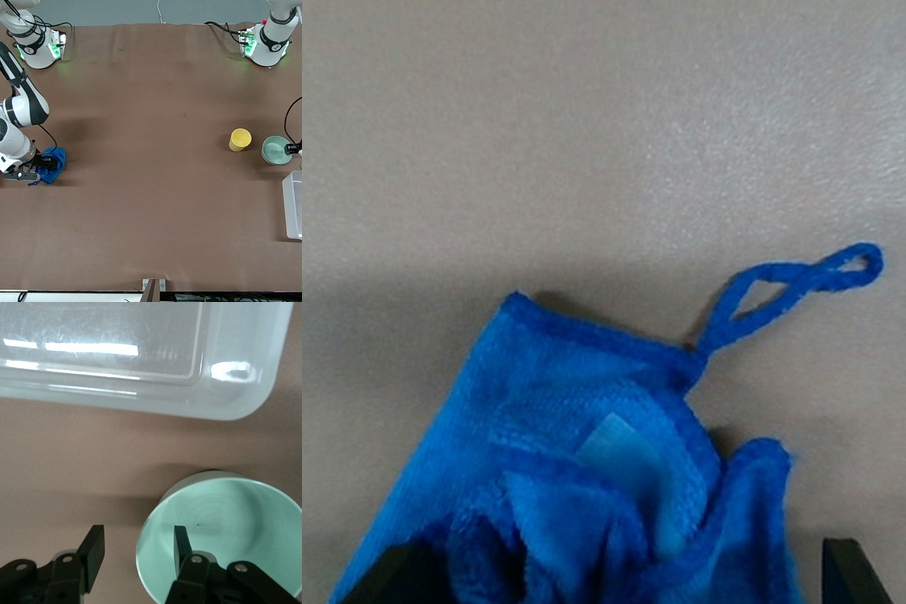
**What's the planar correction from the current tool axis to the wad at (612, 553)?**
left: 0.001 m, up: 0.014 m

